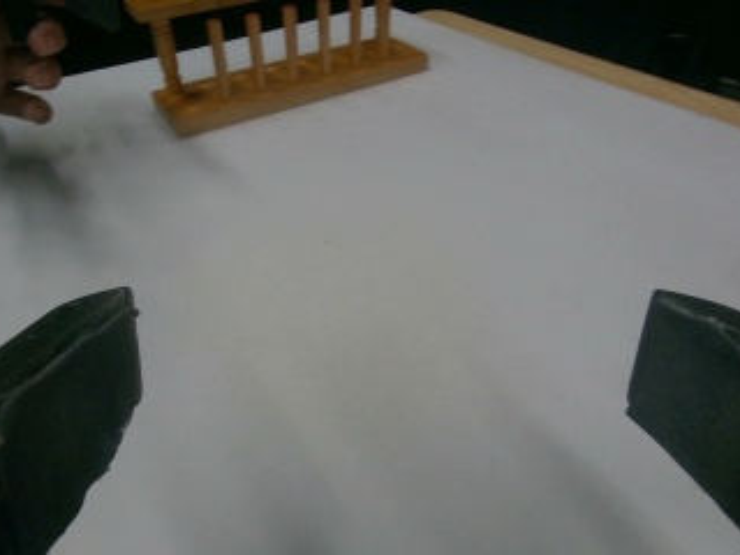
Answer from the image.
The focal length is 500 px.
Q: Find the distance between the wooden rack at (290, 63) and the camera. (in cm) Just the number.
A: 40.3
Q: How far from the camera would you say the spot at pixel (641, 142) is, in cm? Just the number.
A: 37.1
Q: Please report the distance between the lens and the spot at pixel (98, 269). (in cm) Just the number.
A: 26.4
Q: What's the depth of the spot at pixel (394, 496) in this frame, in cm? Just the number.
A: 18.0
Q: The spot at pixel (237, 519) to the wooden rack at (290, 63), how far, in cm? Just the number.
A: 34.7
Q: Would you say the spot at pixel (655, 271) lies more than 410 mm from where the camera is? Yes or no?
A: no
